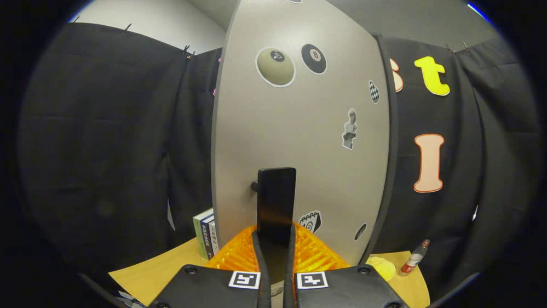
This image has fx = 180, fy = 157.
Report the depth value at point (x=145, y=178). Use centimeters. 67.0 cm
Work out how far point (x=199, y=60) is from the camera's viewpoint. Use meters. 0.793 m
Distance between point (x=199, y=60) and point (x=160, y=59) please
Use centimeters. 22.6 cm
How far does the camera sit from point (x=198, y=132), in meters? 0.785 m
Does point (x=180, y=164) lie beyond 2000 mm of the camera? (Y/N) N
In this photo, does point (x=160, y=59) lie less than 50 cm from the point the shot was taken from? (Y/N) N
